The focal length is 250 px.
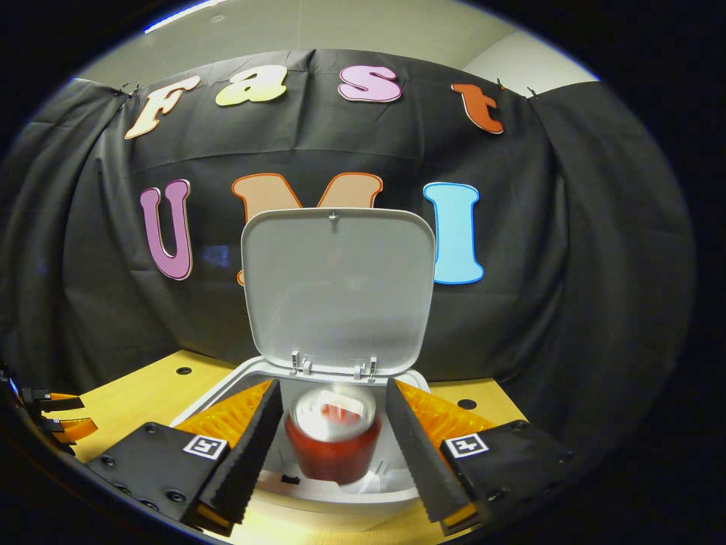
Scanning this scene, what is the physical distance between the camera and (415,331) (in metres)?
0.226

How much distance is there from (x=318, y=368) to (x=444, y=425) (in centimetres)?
19.7

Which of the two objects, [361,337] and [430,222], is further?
[430,222]

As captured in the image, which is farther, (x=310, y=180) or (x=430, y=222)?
(x=430, y=222)

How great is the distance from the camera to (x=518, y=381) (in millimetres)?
645

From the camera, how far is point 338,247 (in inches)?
8.39

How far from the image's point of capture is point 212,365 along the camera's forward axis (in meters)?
0.654

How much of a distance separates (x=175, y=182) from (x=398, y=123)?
0.583 metres

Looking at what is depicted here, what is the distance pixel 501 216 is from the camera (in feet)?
1.928

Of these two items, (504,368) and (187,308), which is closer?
(187,308)

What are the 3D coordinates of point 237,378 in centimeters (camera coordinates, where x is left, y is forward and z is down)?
(13.3, 21.3, 13.2)

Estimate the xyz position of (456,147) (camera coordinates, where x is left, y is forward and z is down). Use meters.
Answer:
(-0.277, 0.564, -0.402)

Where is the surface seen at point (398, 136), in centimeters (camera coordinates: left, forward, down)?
(-10.2, 52.9, -39.7)

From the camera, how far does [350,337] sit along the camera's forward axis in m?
0.239

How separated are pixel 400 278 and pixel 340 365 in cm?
12.9

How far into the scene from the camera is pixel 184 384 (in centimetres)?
48.9

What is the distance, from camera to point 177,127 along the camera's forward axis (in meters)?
0.423

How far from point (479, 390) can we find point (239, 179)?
93.2 centimetres

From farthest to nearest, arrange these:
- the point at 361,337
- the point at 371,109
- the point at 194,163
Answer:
the point at 371,109, the point at 194,163, the point at 361,337

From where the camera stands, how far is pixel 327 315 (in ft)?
0.769

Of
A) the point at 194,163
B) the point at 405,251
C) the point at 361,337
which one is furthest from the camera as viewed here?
the point at 194,163

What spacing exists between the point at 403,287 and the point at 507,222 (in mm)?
557

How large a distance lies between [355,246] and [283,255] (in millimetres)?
68
